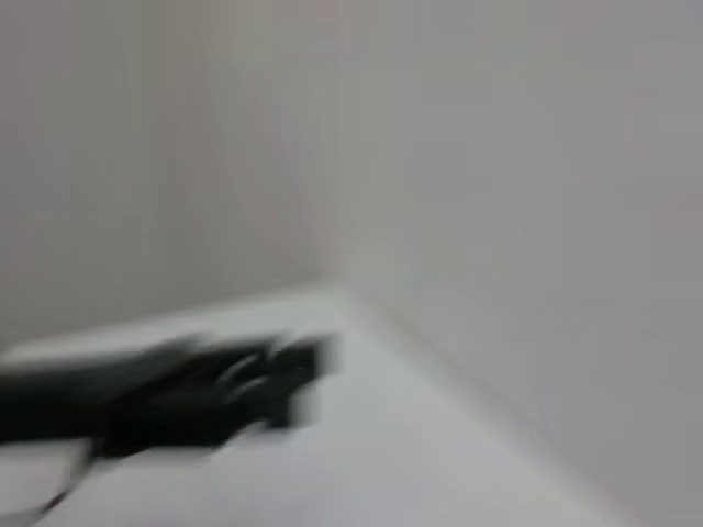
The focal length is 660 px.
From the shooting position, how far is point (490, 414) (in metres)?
0.522

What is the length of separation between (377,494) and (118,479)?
0.180 metres

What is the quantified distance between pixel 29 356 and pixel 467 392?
0.397 metres

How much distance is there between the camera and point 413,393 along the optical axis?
566 millimetres

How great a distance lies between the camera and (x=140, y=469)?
18.72 inches

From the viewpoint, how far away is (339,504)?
44.5 cm

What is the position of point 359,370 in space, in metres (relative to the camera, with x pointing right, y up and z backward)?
(0.000, -0.096, -0.603)

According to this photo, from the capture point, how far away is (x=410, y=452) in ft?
1.625

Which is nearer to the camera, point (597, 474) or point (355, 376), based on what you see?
point (597, 474)

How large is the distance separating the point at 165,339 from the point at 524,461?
1.161 feet

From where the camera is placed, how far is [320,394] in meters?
0.568

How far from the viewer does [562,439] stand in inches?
17.89

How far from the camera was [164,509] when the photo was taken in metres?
0.440

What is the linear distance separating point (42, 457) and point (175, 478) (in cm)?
9.9

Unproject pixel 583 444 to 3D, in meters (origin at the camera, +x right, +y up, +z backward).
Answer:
(0.146, -0.117, -0.437)

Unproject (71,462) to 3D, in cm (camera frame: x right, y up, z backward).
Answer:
(-20.4, -14.0, -47.6)

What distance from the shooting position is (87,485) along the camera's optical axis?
457mm

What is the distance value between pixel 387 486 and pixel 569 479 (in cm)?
12.2

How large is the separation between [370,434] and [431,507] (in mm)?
89
